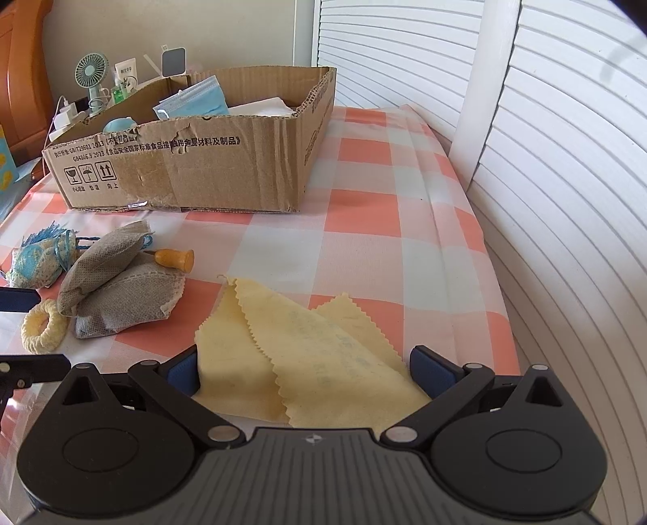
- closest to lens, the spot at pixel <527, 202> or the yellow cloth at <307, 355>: The yellow cloth at <307, 355>
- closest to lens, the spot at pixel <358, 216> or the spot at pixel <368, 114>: The spot at pixel <358, 216>
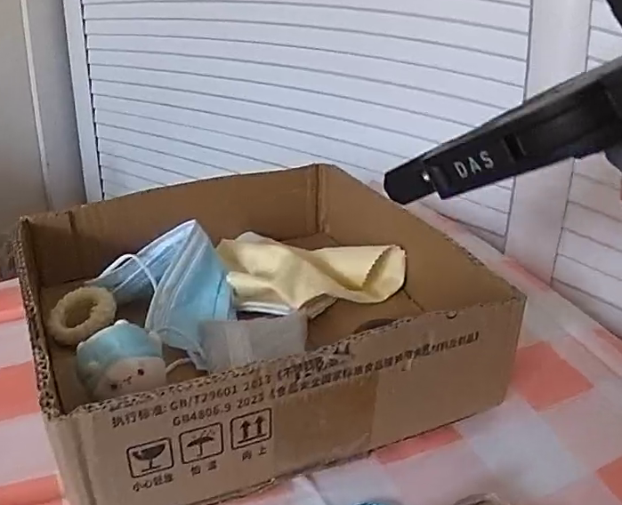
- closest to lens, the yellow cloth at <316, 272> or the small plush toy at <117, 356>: The small plush toy
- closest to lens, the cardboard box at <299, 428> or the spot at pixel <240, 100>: The cardboard box at <299, 428>
